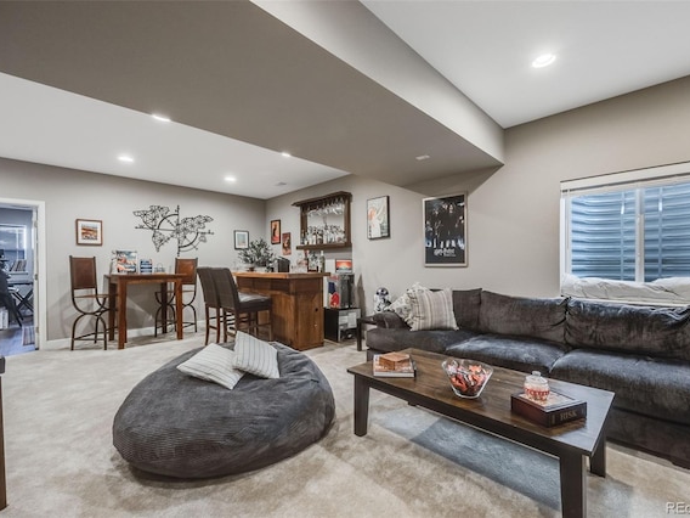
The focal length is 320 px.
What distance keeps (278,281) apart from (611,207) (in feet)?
12.3

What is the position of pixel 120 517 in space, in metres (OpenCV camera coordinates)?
(-0.98, 1.13, 1.46)

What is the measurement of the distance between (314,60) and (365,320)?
9.24 feet

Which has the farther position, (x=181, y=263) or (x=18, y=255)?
(x=18, y=255)

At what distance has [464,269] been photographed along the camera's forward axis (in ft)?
12.2

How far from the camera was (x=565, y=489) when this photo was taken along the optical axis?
126 cm

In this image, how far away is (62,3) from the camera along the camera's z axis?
129cm

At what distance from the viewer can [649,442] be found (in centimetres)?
180

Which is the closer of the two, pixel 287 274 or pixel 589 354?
pixel 589 354

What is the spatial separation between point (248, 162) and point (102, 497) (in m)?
3.77

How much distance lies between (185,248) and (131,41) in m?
4.77

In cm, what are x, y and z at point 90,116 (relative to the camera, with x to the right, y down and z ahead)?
(-235, -132, 308)

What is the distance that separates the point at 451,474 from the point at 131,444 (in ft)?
5.41

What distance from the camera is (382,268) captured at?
462 centimetres

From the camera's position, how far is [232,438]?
168 centimetres

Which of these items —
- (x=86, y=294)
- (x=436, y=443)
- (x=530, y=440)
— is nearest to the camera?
(x=530, y=440)

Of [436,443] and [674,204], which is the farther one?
[674,204]

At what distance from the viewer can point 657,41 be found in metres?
2.02

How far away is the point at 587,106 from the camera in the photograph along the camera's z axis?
2.83 meters

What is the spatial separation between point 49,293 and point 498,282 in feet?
19.0

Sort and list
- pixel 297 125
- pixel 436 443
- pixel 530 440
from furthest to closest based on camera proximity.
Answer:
pixel 297 125 > pixel 436 443 > pixel 530 440

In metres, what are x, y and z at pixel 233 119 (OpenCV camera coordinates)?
(-0.79, -0.99, 2.33)

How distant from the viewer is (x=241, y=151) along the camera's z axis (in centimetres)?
403
